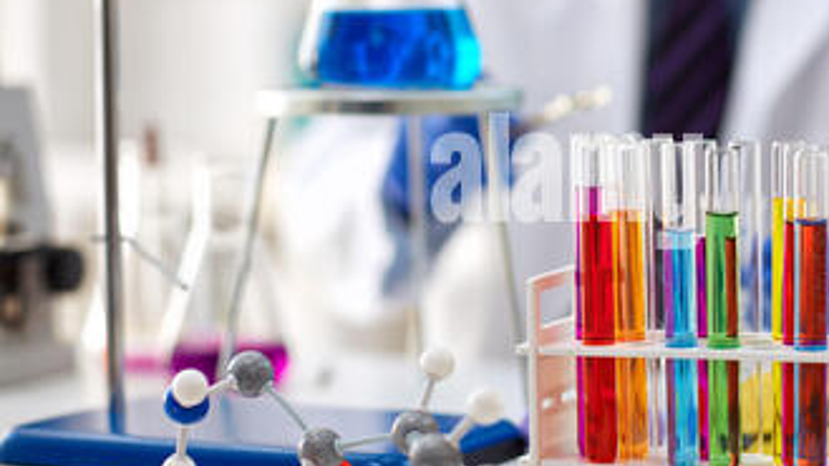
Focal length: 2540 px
the red liquid test tube at (x=595, y=298) maximum length = 15 cm.
the green liquid test tube at (x=724, y=308) depth = 115 cm.
the molecular model at (x=331, y=447) distance from viewpoint = 116 cm.
